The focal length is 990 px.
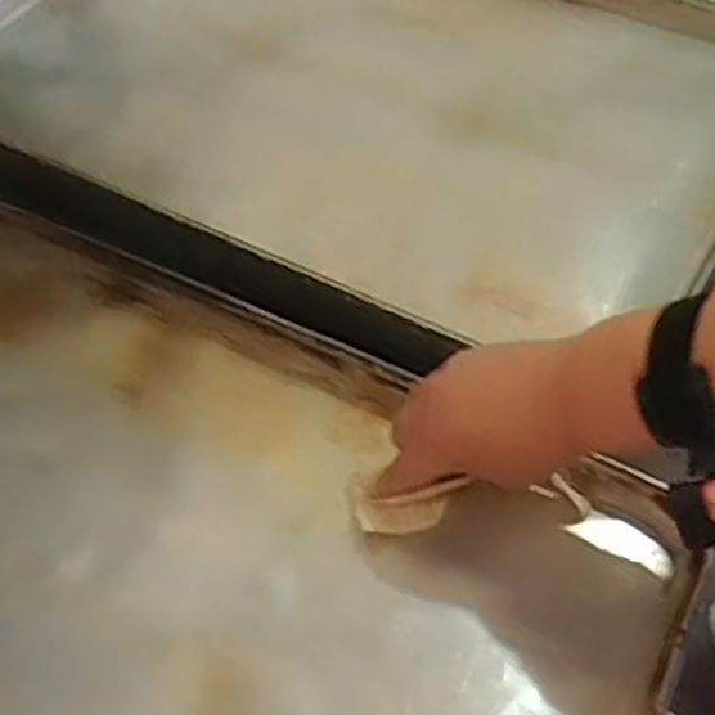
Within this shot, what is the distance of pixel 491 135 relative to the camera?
0.691 meters

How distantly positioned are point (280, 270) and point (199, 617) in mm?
203

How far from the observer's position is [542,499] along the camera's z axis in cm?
53.9

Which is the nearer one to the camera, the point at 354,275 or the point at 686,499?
the point at 686,499

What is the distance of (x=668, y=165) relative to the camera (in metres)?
0.670

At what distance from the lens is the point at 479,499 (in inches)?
21.18

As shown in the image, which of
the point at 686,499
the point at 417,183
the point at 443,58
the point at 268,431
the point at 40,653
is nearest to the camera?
the point at 686,499

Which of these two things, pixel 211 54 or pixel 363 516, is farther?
pixel 211 54

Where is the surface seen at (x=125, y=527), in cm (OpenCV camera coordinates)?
(-12.8, 9.4, 55.2)

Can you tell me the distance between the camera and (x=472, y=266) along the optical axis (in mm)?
619

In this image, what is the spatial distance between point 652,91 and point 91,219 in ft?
1.363

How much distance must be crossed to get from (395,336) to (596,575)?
17.1cm

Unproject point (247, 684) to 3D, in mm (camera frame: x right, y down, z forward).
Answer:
(-54, 162, 495)

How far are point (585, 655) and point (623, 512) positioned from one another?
0.260 ft

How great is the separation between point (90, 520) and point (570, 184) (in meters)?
0.371

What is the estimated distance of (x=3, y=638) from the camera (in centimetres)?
51.9

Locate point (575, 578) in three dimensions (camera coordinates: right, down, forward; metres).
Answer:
(0.117, 0.118, 0.528)

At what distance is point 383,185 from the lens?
2.171 feet

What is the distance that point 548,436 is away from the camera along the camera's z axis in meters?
0.463

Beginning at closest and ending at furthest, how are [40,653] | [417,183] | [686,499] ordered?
1. [686,499]
2. [40,653]
3. [417,183]

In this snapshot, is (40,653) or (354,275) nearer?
(40,653)

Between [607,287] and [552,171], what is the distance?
101 mm

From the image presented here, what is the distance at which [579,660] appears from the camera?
51.5cm
